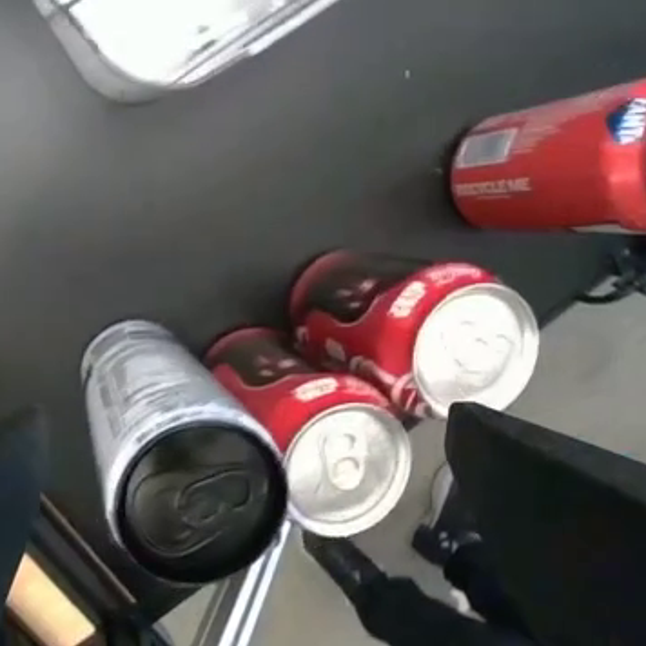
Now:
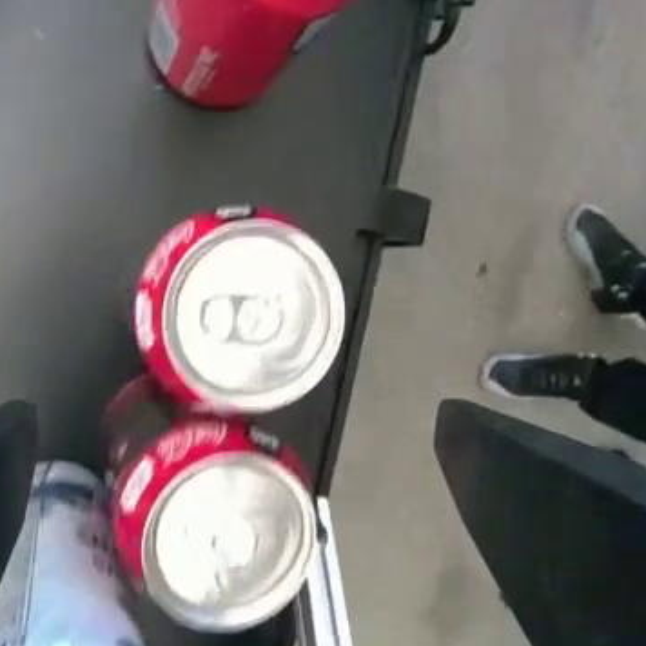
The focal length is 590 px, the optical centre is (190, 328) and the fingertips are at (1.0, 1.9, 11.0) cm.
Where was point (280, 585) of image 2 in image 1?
[363, 517]
